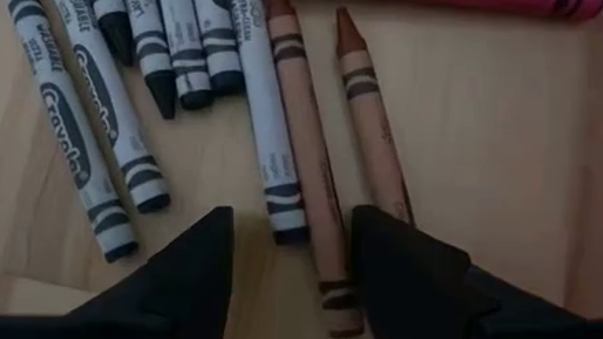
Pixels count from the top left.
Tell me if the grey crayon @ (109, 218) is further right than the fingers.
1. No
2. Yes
1.
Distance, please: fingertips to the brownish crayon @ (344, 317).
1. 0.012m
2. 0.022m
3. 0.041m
2.
